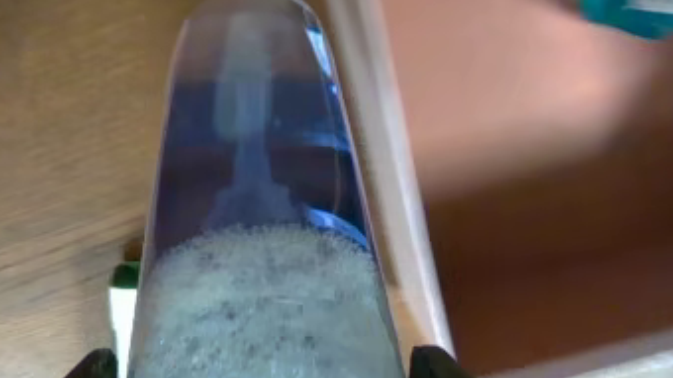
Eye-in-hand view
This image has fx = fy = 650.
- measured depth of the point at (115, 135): 29.3 cm.
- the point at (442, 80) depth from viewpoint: 30.3 cm.
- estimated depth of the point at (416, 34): 29.5 cm.
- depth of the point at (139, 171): 30.0 cm.
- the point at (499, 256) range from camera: 33.8 cm.
